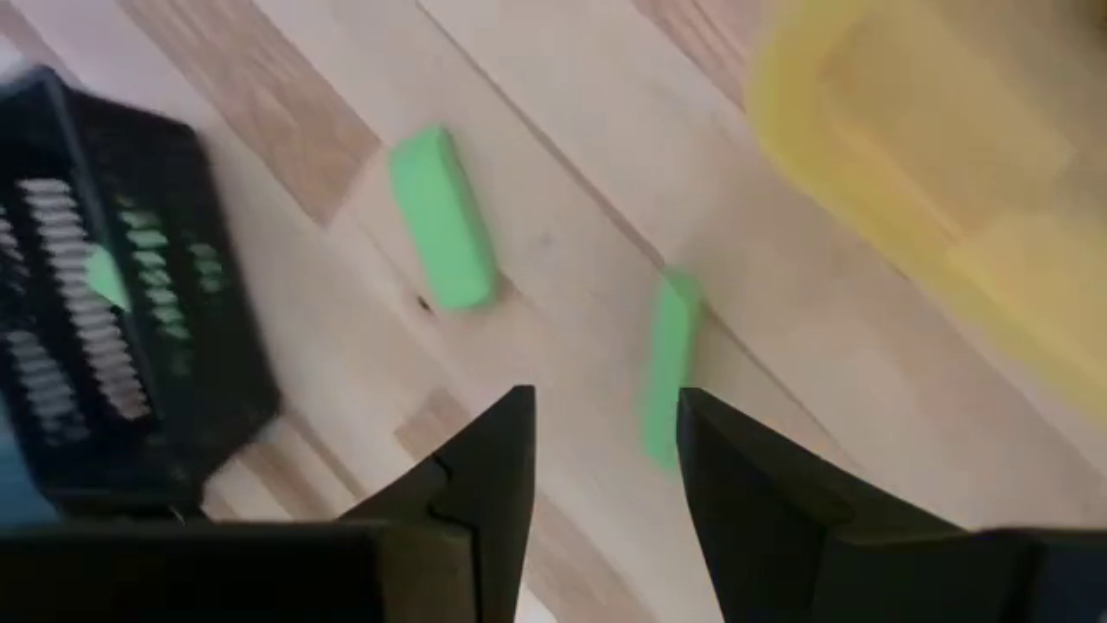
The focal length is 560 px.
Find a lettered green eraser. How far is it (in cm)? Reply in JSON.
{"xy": [433, 191], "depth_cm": 18.1}
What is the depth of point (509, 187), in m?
0.181
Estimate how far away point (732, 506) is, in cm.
7.8
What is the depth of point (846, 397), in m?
0.159
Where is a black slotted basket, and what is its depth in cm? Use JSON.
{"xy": [116, 438], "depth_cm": 26.2}
